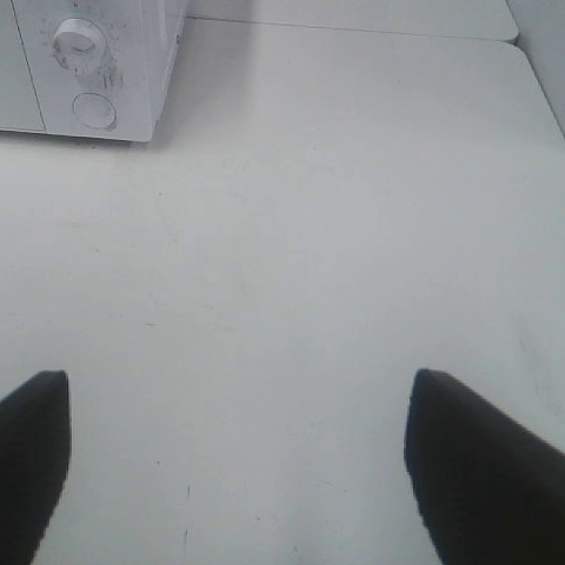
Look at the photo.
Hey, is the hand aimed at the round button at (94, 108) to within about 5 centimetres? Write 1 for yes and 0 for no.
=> 0
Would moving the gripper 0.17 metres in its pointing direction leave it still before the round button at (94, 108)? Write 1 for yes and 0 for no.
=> 1
